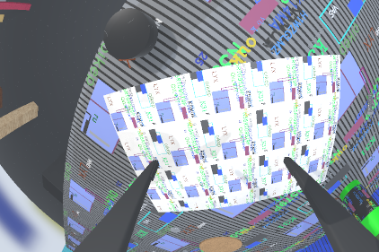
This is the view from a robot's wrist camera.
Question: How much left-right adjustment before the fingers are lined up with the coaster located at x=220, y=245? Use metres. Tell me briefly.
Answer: Probably 0.018m right.

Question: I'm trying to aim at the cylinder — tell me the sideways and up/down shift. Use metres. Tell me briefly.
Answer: Translate 0.080m left and 0.093m up.

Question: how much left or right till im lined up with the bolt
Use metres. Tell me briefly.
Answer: 0.237m right to line up with the bolt.

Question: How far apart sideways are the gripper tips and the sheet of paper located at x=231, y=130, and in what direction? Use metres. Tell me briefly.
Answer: Close to 0.017m right.

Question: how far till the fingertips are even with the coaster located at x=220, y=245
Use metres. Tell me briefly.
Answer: About 0.077m.

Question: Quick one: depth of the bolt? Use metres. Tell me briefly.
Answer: That's 0.169m.

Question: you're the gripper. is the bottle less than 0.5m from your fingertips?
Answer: yes

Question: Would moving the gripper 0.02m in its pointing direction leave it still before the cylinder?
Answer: yes

